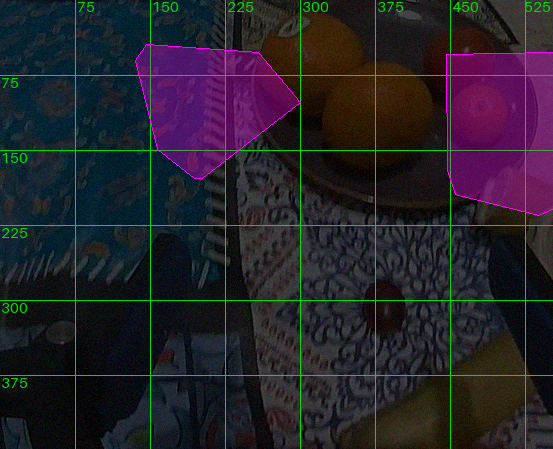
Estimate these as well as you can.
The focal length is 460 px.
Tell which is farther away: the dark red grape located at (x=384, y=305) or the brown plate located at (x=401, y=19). The brown plate
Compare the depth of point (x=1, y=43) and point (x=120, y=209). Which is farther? Point (x=1, y=43)
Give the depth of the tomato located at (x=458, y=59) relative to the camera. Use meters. 0.260 m
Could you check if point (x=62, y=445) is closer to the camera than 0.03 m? No
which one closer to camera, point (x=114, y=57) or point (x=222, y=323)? Point (x=222, y=323)
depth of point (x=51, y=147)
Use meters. 0.270 m
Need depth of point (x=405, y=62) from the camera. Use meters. 0.309 m
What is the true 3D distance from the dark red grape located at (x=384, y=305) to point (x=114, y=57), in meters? 0.258 m
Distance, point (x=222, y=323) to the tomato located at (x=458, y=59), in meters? 0.213 m
